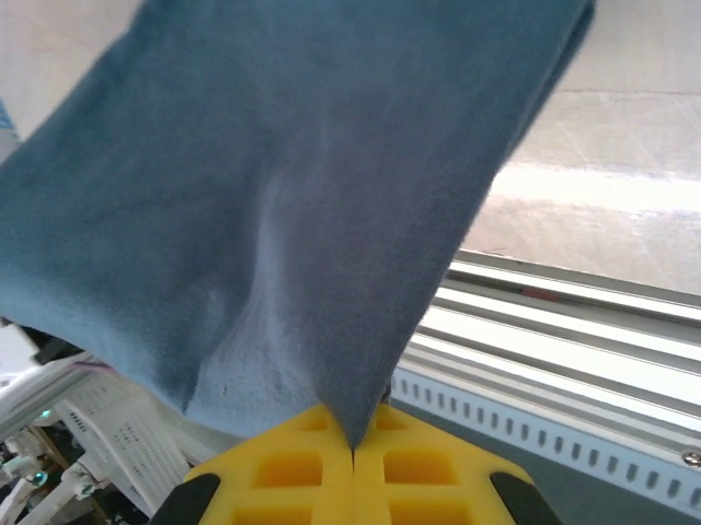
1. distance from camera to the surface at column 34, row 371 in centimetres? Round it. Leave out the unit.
37
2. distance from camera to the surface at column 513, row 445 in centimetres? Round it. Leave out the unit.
33
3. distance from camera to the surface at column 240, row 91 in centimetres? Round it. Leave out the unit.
21
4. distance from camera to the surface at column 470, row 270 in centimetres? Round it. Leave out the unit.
27
